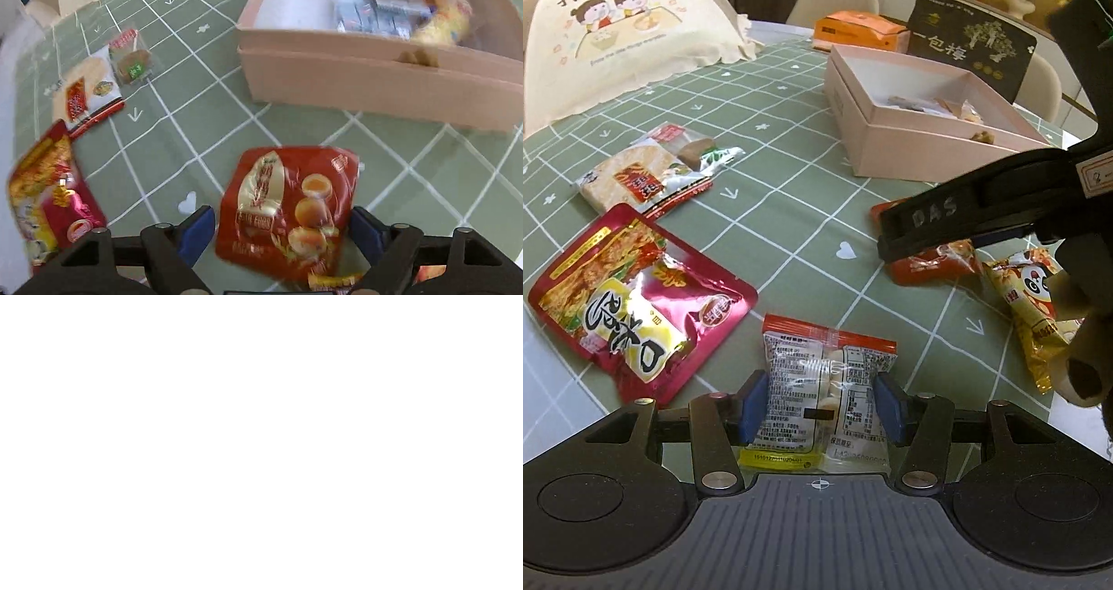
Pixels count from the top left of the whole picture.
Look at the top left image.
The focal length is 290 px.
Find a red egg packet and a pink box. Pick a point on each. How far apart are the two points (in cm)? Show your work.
Red egg packet: pixel (288, 211), depth: about 14.7 cm
Pink box: pixel (388, 78), depth: about 15.8 cm
Difference in the image plane: about 9.4 cm
Depth difference = 15.8 - 14.7 = 1.1 cm
Straight-line distance = sqrt(difference in the image plane^2 + depth difference^2) = sqrt(9.4^2 + 1.1^2) = 9.5 cm
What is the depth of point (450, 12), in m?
0.188
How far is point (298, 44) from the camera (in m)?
0.153
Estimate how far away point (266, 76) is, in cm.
18.1
